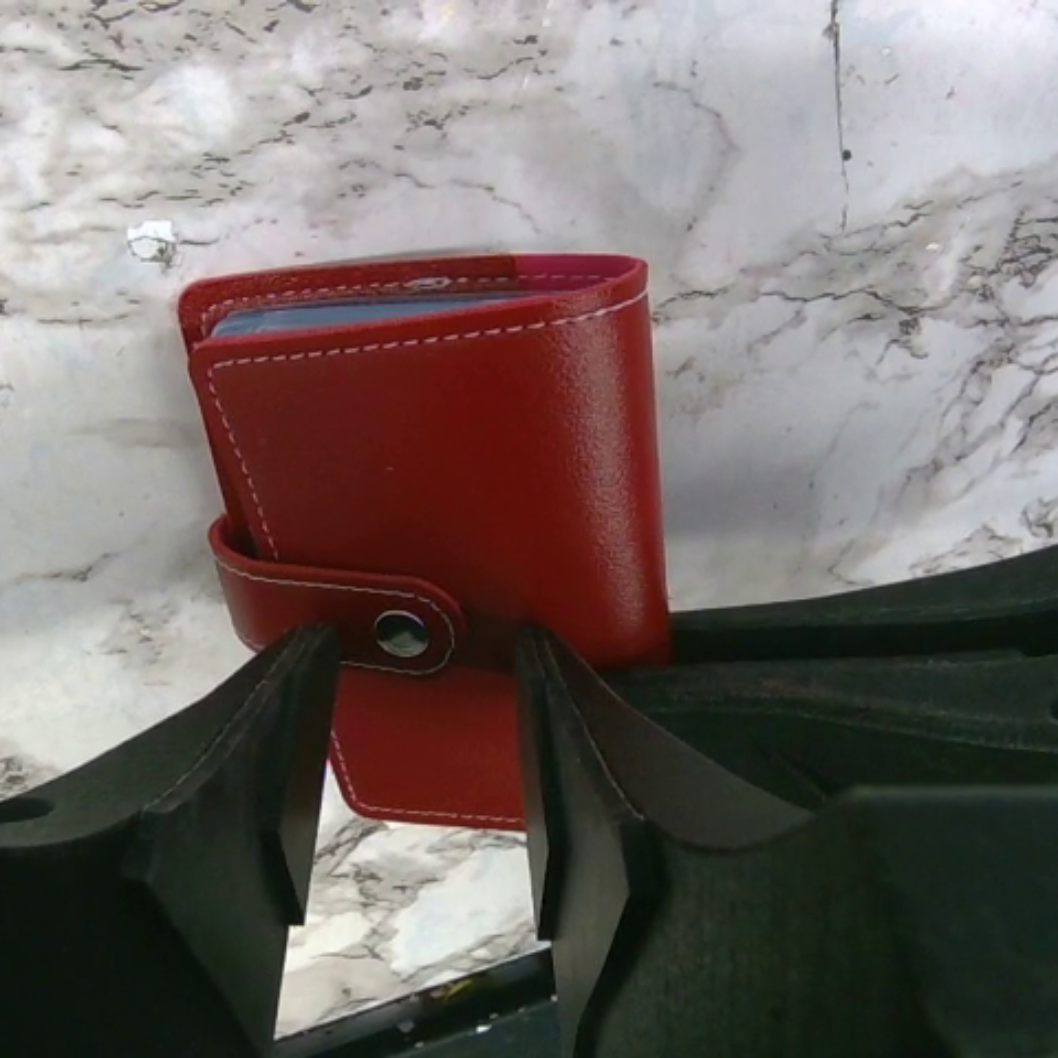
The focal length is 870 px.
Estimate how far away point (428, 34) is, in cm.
13.9
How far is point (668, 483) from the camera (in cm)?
20.0
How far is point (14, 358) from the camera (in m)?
0.139
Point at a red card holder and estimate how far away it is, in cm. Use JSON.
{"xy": [441, 474], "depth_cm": 13.5}
